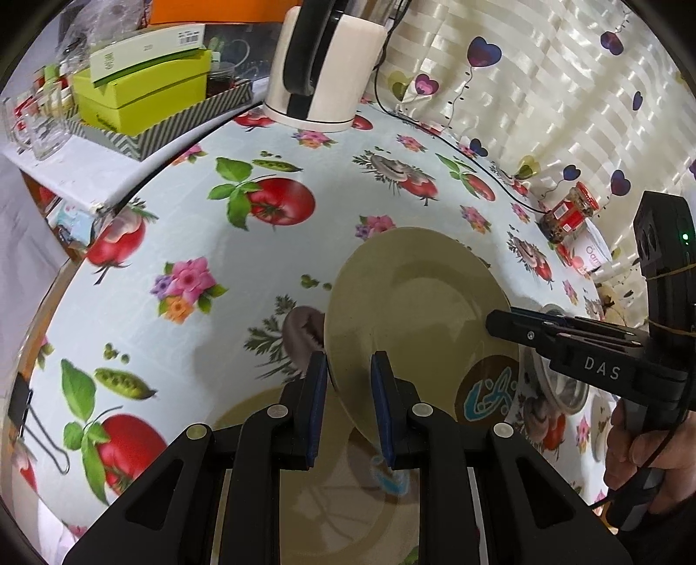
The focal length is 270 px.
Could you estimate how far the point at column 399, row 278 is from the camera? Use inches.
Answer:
Approx. 6.3 in.
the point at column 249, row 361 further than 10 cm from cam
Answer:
Yes.
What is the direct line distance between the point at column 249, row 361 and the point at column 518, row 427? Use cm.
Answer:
Approx. 24.9 cm.
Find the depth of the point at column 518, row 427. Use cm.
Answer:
Approx. 19.6 cm.
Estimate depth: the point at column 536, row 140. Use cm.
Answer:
Approx. 38.0 cm.
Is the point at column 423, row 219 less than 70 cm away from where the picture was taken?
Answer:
Yes.
